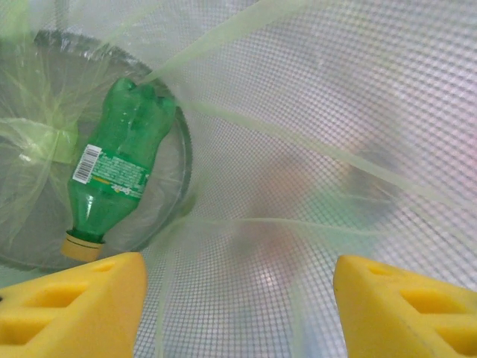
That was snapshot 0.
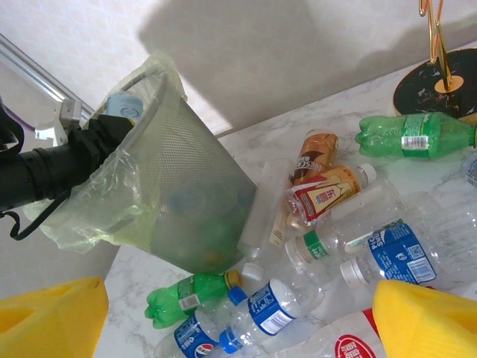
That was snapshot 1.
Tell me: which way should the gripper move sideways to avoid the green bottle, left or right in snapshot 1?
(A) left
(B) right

A

